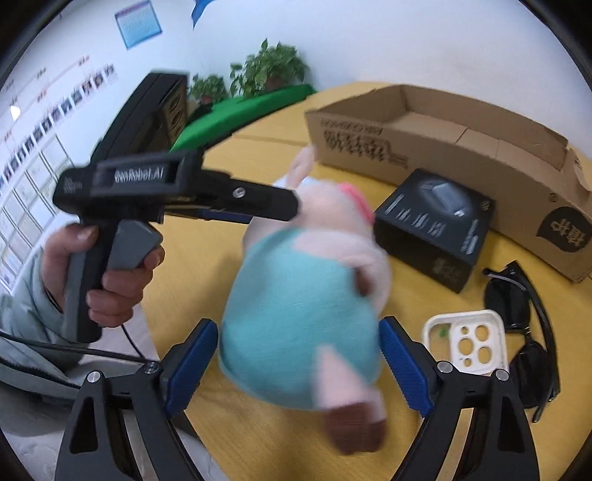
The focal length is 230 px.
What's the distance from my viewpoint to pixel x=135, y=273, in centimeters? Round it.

around 12 cm

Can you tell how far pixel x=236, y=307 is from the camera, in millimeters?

around 112 mm

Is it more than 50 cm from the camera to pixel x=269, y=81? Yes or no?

yes

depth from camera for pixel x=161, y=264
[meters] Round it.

around 0.29 m

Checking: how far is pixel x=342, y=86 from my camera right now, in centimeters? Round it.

around 81 cm

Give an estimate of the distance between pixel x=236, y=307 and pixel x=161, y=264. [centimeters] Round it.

around 25 cm

